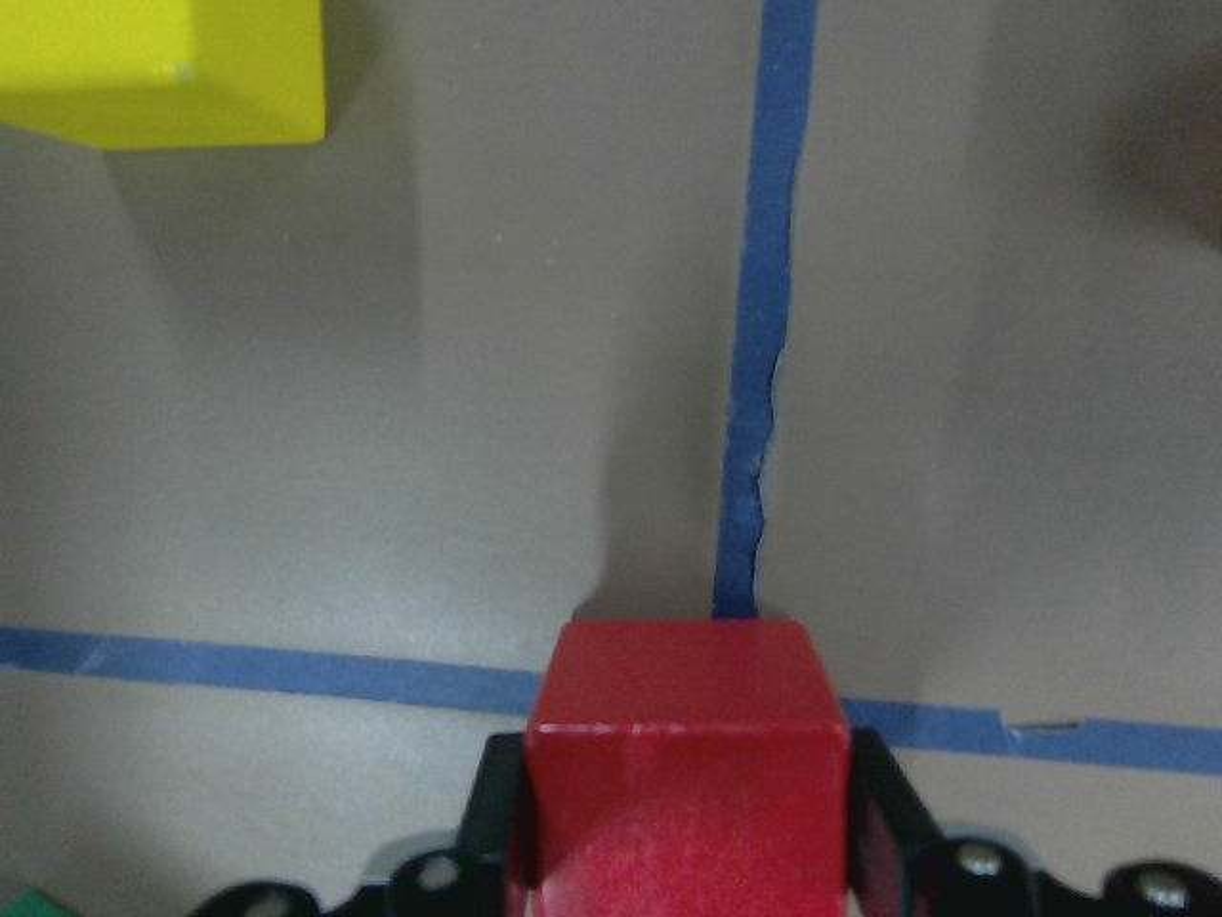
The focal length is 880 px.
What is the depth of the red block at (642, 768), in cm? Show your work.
Actual size ≈ 4.7 cm
Opposite edges: (529, 768), (846, 768)
Size in the image = 846 - 529 = 317 px
Depth = focal length · actual size / size in the image = 880 · 4.7 / 317 = 13.0 cm
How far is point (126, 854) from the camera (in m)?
0.201
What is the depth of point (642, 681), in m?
0.148
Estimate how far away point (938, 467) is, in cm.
17.1
